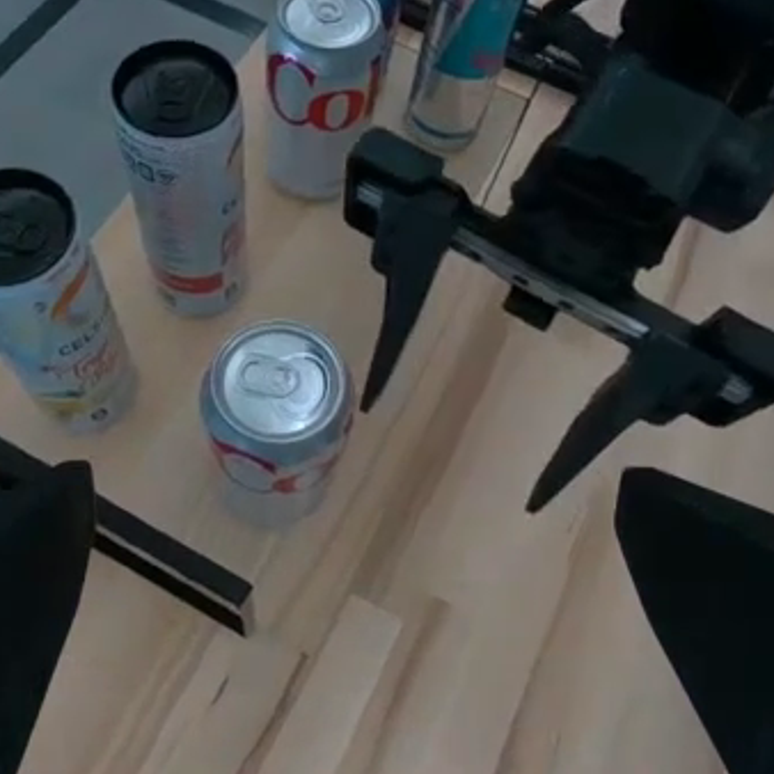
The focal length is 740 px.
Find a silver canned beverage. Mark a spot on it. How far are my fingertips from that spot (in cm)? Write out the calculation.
Where the fingertips would meet: pixel (378, 508), depth ~ 11.0 cm
Silver canned beverage: pixel (445, 85), depth ~ 46.8 cm
Ahead = object depth - fingertip depth = 46.8 - 11.0 = 35.8 cm
Right of the fingertips ~ 7.6 cm
Down from the fingertips ~ -20.5 cm
Distance = sqrt(ahead**2 + right**2 + down**2) = sqrt(35.8**2 + 7.6**2 + (-20.5)**2) = 41.9 cm
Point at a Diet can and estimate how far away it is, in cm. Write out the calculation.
Position in the image: (328, 35)
Opposite edges: (267, 83), (379, 91)
Size in the image = sqrt((379 - 267)**2 + (91 - 83)**2) = 112 px
True size ~ 6.2 cm
Distance = focal length * true size / size in the image = 740 * 6.2 / 112 = 41.0 cm
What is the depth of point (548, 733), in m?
0.50
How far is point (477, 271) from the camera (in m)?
0.65
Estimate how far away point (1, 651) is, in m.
0.08
